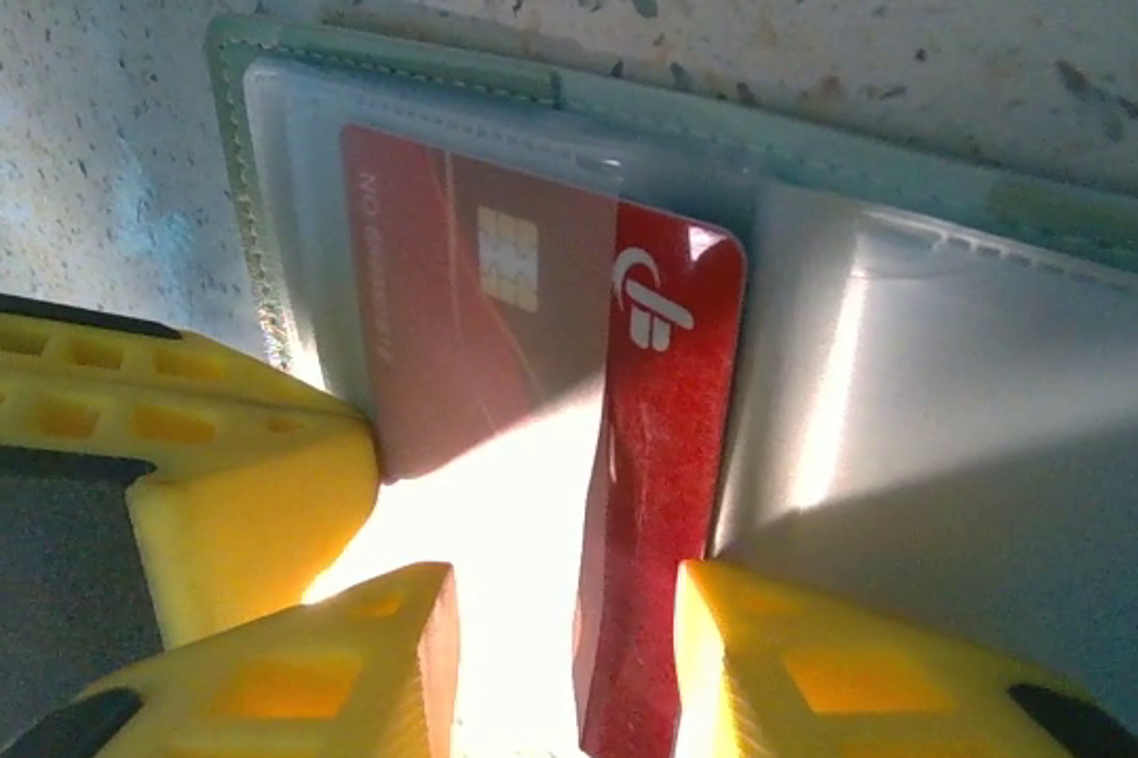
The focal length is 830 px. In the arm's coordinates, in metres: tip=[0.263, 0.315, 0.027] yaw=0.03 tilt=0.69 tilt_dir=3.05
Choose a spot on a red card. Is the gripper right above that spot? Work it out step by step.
Red card: at (509, 309)
Spot straight below the gripper: (623, 551)
Gap right in the image ≈ -0.017 m
Gap up in the image ≈ 0.029 m
Image right, in the arm's axes = (cos(yaw), sin(yaw)) = (cos(0.03), sin(0.03)) = (1.000, 0.030)
Image up, in the arm's axes = (-sin(yaw), cos(yaw)) = (-0.030, 1.000)
Move = gap right · image right + gap up · image up = -0.017 · (1.000, 0.030) + 0.029 · (-0.030, 1.000) = (-0.018, 0.028) m
Goal = tip + move = (0.263, 0.315) + (-0.018, 0.028) = (0.245, 0.343) m
Distance to move = √((-0.018)² + 0.028²) = 0.033 m
Lined up (within 0.02 m)? 0.033 ≥ 0.02, so no
